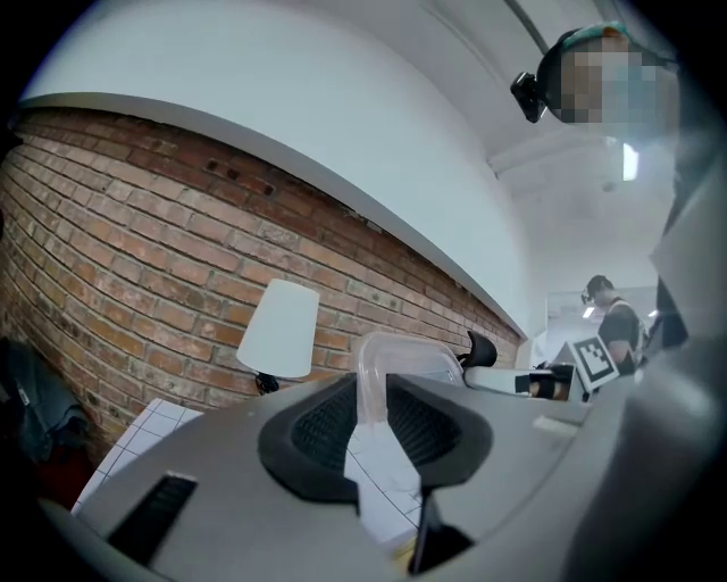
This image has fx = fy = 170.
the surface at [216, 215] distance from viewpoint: 347 mm.
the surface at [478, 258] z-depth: 802 mm.
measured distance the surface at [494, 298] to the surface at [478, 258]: 313 mm.
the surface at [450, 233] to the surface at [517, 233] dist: 1624 mm.
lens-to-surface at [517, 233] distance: 1491 mm.
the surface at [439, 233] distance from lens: 607 mm.
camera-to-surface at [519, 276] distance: 1372 mm.
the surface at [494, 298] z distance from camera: 912 mm.
